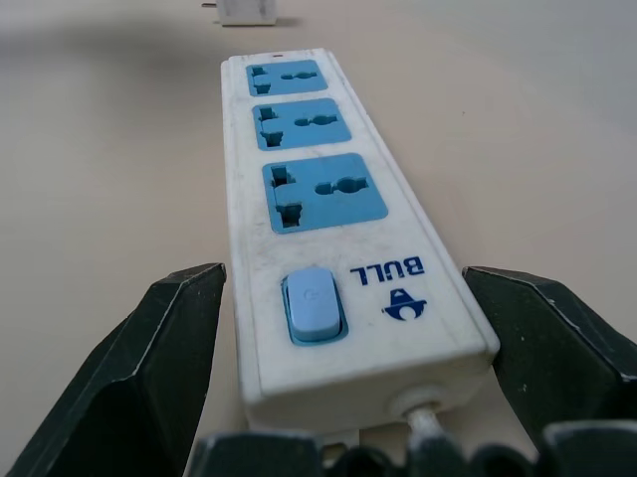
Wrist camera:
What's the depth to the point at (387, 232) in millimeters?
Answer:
Around 99 millimeters.
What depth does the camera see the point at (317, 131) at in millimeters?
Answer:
It's roughly 135 millimeters from the lens.
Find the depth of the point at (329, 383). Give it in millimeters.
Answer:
Maybe 74 millimeters.
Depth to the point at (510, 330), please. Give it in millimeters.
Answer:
Around 81 millimeters.
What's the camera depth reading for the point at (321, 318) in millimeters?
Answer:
Close to 80 millimeters.
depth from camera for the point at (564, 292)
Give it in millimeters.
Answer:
74 millimeters or so.
